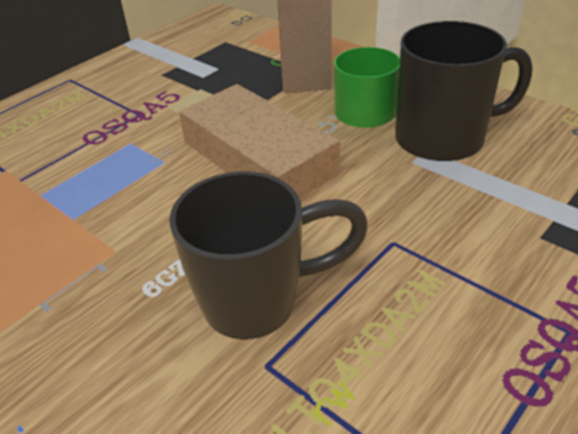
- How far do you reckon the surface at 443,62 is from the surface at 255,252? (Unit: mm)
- 279 millimeters.
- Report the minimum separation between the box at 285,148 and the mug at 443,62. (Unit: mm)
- 60 millimeters.
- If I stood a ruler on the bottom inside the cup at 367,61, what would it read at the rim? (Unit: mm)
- 41 millimeters.
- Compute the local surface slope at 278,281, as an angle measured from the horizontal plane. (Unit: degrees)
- 86°.
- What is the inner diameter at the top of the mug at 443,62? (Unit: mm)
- 71 millimeters.
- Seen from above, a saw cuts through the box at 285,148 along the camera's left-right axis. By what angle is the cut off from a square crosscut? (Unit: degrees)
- 39°.
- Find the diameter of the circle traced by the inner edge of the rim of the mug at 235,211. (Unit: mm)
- 65 millimeters.
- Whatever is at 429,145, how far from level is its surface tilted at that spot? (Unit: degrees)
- 89°.
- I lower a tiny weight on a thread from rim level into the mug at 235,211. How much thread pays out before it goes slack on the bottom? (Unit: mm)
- 68 millimeters.
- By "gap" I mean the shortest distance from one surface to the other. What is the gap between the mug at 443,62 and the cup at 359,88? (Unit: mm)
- 7 millimeters.
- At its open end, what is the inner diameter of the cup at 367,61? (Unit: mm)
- 53 millimeters.
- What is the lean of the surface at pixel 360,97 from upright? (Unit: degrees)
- 0°.
